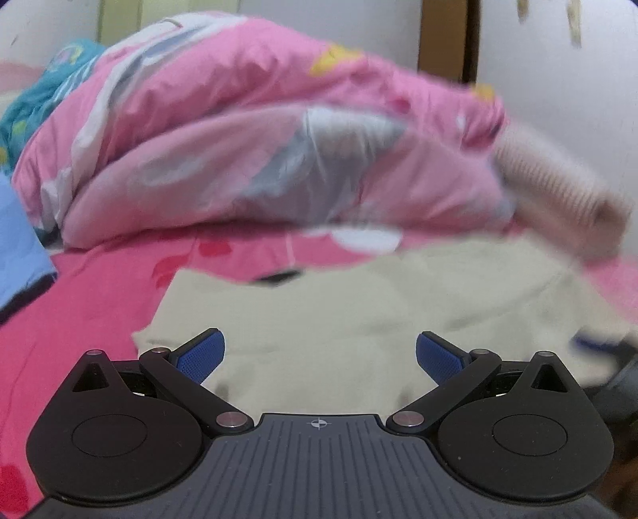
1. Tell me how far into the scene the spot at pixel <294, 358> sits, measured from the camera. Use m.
Somewhere near 0.206 meters.
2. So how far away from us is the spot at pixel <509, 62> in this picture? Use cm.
Estimated at 122.4 centimeters.
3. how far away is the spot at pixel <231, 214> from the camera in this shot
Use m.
0.391 meters.
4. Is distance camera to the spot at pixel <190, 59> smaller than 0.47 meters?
Yes
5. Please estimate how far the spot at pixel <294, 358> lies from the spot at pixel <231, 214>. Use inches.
That's roughly 9.9 inches.
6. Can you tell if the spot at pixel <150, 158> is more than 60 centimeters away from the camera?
No
